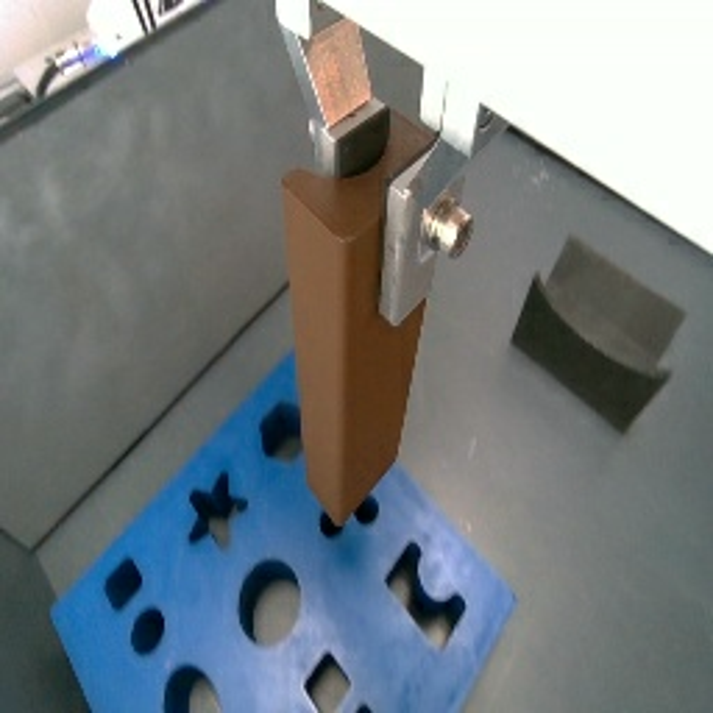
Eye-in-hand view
**Question:** What depth would a depth sensor at the camera report for point (263, 310)?
**Answer:** 0.467 meters

**Question:** Give me the range from the camera to point (126, 221).
**Answer:** 0.388 meters

**Question:** How do point (26, 458) and point (644, 324) compare, which is closer to the camera?
**Answer:** point (26, 458)

**Question:** Say how far point (126, 221) is from point (140, 408).
**Answer:** 0.127 meters

**Question:** What is the direct line distance between point (263, 310) and point (26, 458)?
**Answer:** 0.230 meters

**Question:** Which is the more distant of point (683, 664) and point (140, 408)?
**Answer:** point (140, 408)

